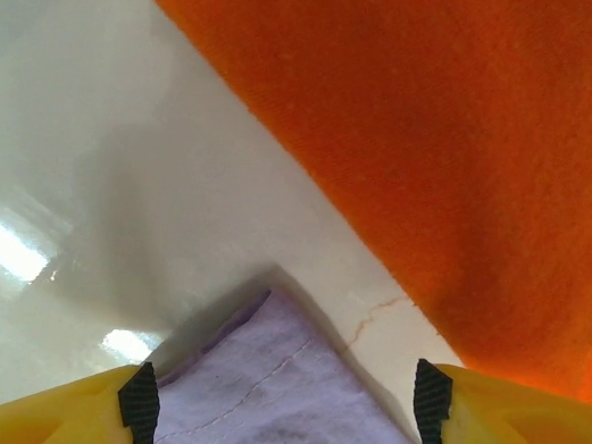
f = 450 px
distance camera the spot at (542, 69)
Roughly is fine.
Roughly 0.08 m.
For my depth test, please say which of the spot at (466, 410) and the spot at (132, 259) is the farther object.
The spot at (132, 259).
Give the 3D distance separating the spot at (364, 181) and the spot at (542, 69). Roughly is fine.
Roughly 0.04 m.
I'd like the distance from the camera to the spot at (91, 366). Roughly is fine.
Roughly 0.11 m.
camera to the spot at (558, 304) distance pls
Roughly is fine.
Roughly 0.10 m.
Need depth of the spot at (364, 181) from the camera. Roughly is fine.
Roughly 0.09 m.
